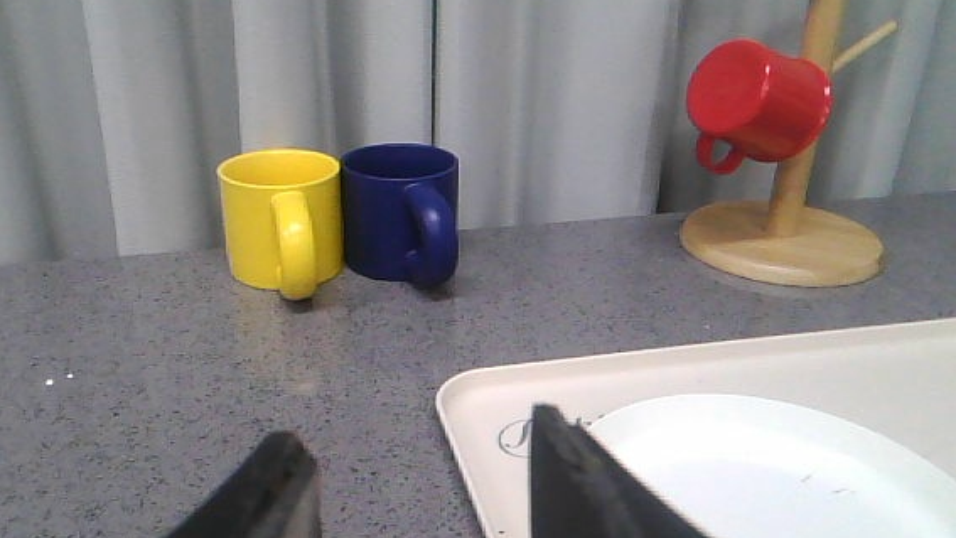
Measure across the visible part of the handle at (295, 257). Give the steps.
Real size ≈ 7.4 cm
Edge pixels: (290, 191), (299, 298)
Apparent size = √((299 − 290)² + (298 − 191)²) = 107 px
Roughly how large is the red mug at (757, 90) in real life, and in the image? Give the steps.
Real size ≈ 8.6 cm
Edge pixels: (748, 39), (771, 161)
Apparent size = √((771 − 748)² + (161 − 39)²) = 124 px
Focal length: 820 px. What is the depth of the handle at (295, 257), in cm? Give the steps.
Distance from the camera = focal length × real size ÷ apparent size = 820 × 7.4 ÷ 107 = 56.7 cm
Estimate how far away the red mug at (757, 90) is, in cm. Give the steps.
Distance from the camera = focal length × real size ÷ apparent size = 820 × 8.6 ÷ 124 = 56.9 cm
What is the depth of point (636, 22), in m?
0.64
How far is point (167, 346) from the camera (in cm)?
53.3
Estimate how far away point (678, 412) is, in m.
0.43
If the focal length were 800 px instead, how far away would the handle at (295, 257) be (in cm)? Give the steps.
Distance from the camera = focal length × real size ÷ apparent size = 800 × 7.4 ÷ 107 = 55.3 cm
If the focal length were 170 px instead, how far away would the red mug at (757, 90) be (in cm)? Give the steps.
Distance from the camera = focal length × real size ÷ apparent size = 170 × 8.6 ÷ 124 = 11.8 cm
